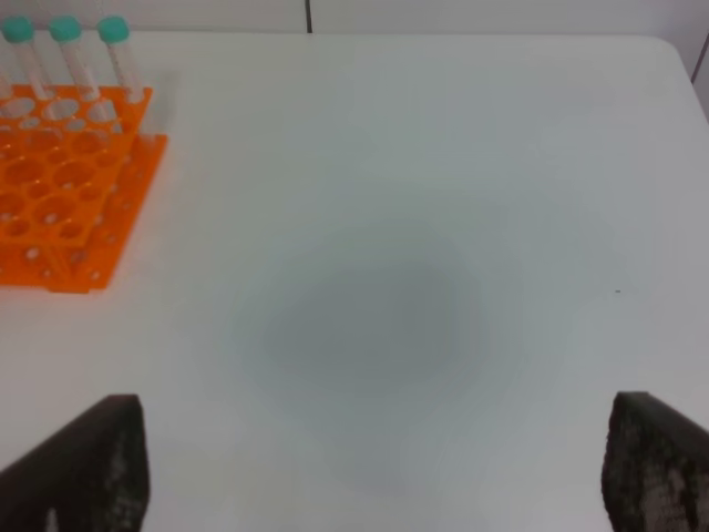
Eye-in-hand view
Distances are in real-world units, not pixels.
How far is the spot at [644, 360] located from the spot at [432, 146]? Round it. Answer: about 10 in
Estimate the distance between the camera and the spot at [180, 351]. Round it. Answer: about 17 in
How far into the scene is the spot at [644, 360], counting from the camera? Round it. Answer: about 17 in
